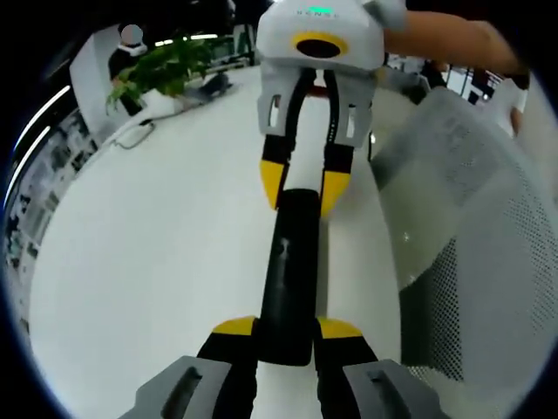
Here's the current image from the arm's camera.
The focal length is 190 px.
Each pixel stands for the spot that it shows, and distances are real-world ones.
Q1. How far is the spot at (x=214, y=78) to the spot at (x=188, y=333)? Roughly is fine.
A1. 0.71 m.

Q2. Give me the depth of the spot at (x=172, y=312). Roughly is fine.
A2. 0.14 m.

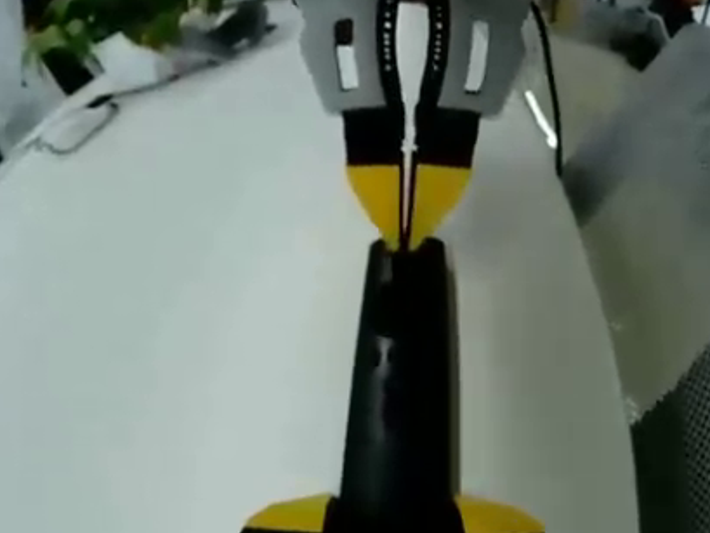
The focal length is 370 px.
Q3. How far is the spot at (x=151, y=348) to the spot at (x=512, y=150)? Roughly is fine.
A3. 0.27 m.

Q4. Give me the depth of the spot at (x=292, y=525). Roughly is fine.
A4. 0.08 m.

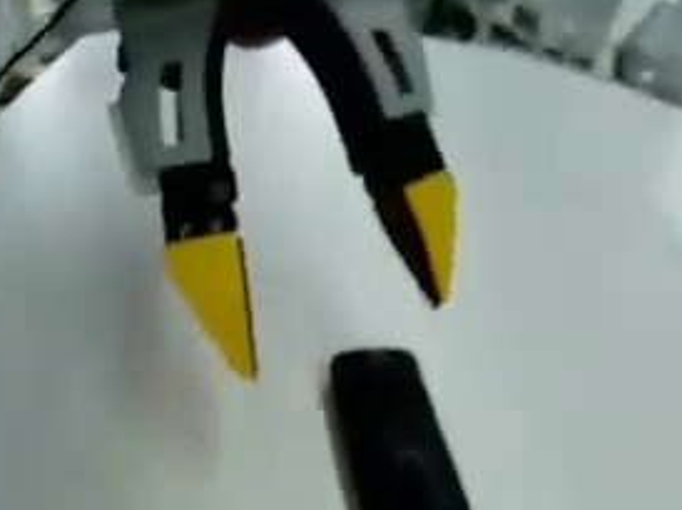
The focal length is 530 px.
Q5. How far is the spot at (x=499, y=80) to the spot at (x=670, y=471)? Roughly is fine.
A5. 0.54 m.

Q6. Give me the depth of the spot at (x=406, y=431). Roughly is fine.
A6. 0.18 m.

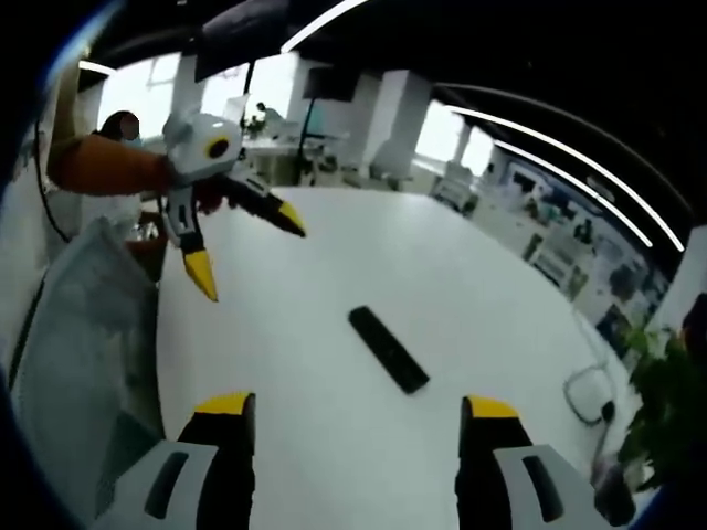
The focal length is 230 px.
Q7. How far is the spot at (x=391, y=425) to the spot at (x=450, y=335)? Roughly is fine.
A7. 0.20 m.

Q8. Give me the depth of the spot at (x=409, y=410). Roughly is fine.
A8. 0.25 m.

